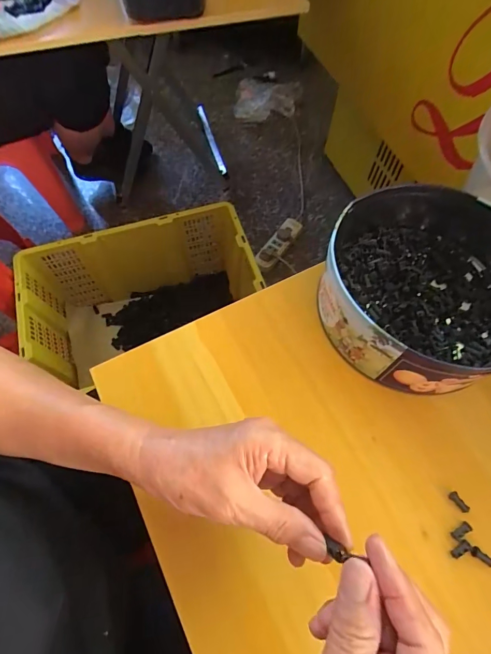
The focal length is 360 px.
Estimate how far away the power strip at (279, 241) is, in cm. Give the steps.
Opposite edges: (299, 221), (259, 267)
Actual span ≈ 17.4 cm
Apparent span = √((299 − 259)² + (267 − 221)²) = 61 px
Distance from the camera = focal length × actual span ÷ apparent span = 360 × 17.4 ÷ 61 = 102.7 cm
